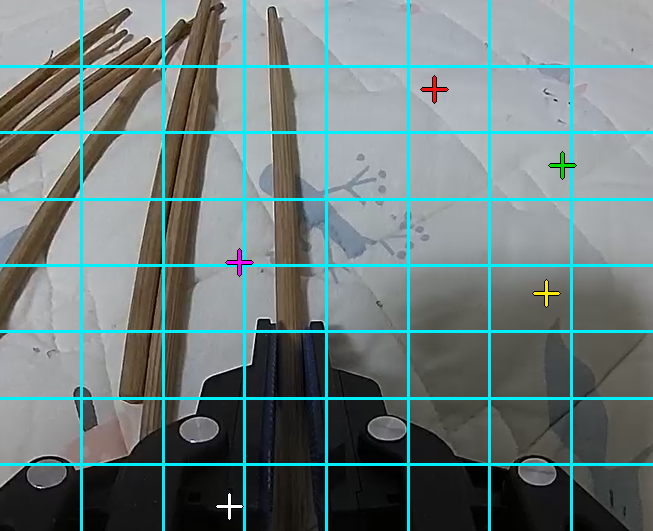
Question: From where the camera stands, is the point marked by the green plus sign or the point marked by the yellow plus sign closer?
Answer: point marked by the yellow plus sign

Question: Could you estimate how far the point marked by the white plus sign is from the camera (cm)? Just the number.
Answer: 6.5

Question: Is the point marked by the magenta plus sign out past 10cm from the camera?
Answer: Yes

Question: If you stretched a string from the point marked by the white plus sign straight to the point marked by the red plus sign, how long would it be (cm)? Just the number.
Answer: 18.1

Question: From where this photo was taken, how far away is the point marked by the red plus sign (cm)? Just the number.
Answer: 19.6

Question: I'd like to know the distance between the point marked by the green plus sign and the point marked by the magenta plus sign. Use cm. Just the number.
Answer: 12.6

